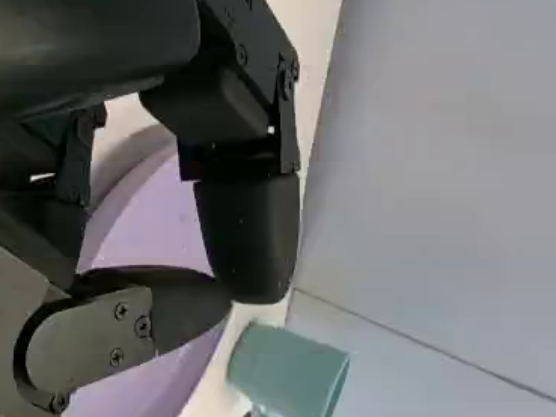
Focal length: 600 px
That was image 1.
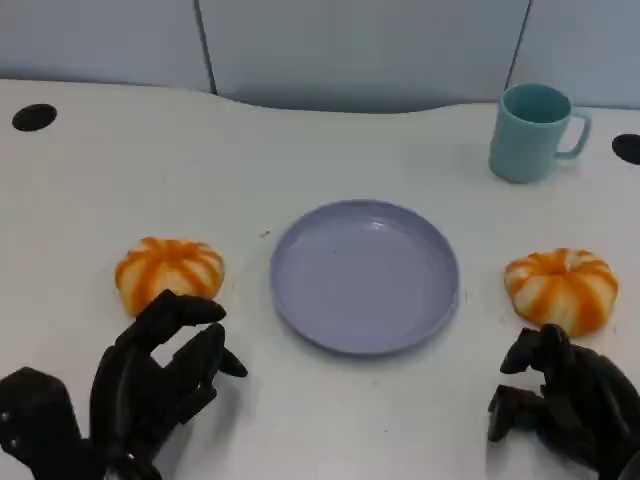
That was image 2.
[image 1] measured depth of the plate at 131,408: 0.363 m
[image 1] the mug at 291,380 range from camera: 0.532 m
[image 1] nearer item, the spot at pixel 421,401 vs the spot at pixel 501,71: the spot at pixel 501,71
